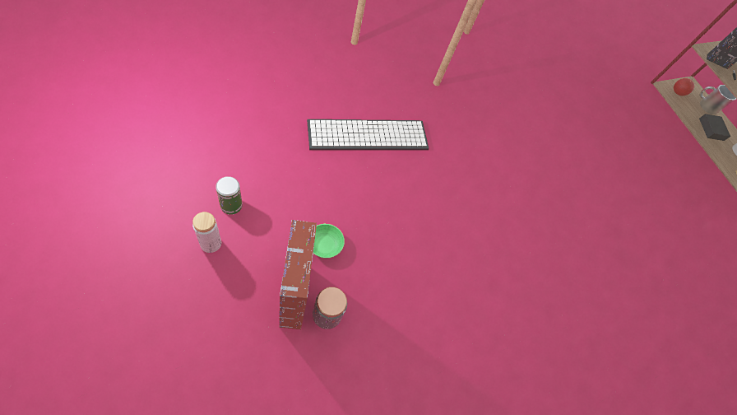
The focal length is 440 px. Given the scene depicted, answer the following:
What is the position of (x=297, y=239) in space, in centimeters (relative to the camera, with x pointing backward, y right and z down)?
(-103.6, -16.8, 7.5)

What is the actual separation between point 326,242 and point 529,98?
1.10m

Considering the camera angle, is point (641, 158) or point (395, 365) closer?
point (395, 365)

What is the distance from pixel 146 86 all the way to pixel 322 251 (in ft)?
2.82

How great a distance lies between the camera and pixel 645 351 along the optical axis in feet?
4.55

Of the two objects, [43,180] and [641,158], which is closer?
[43,180]

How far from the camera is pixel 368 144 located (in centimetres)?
155.7

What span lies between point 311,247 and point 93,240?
2.218 feet

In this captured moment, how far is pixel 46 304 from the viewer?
1142 millimetres

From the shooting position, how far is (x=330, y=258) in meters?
1.34

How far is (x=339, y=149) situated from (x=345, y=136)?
58 millimetres

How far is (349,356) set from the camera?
121.7 cm

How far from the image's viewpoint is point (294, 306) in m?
1.04

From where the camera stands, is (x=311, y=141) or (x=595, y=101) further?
(x=595, y=101)

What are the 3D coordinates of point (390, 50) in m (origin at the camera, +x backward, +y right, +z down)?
(-1.833, 0.091, -0.653)

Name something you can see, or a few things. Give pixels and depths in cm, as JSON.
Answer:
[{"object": "box", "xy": [296, 274], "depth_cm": 99.5}, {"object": "jar", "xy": [329, 307], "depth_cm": 113.6}, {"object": "can", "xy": [229, 195], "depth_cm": 125.3}, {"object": "keyboard", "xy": [366, 135], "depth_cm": 157.5}]

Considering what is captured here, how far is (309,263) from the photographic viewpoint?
3.324 feet

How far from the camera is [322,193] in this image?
144.8cm
